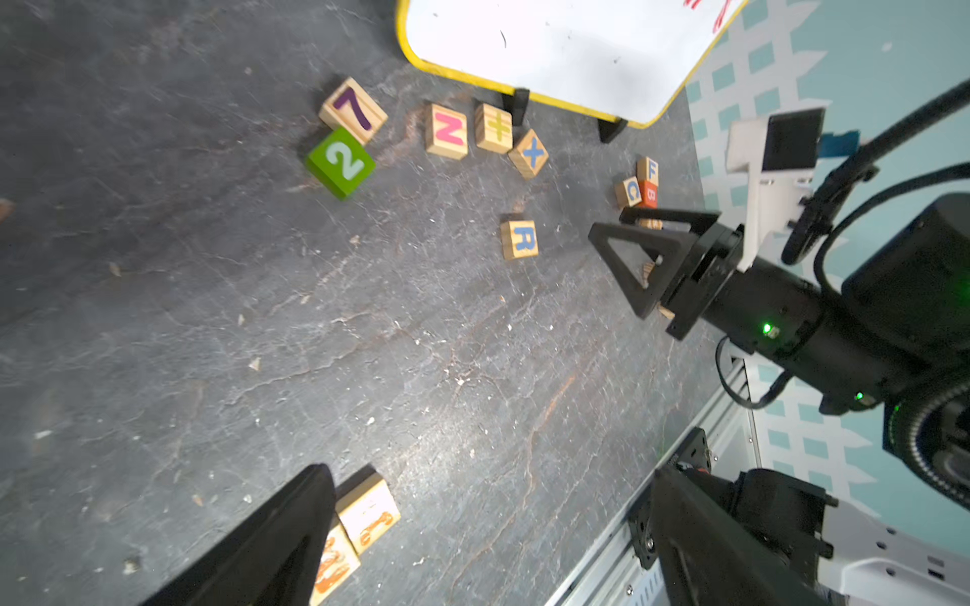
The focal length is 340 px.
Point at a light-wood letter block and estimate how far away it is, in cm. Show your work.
Pixel: (348, 110)
Endpoints: (340, 127), (370, 97)
Span in pixels = sqrt((370 - 340)^2 + (127 - 97)^2) = 42 px
True span ≈ 2.9 cm
Distance = focal length * true span / span in pixels = 340 * 2.9 / 42 = 23.5 cm
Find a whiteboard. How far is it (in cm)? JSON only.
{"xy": [608, 55], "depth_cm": 30.7}
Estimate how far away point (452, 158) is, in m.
0.274
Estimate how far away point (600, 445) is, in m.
0.369
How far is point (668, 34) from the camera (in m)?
0.325
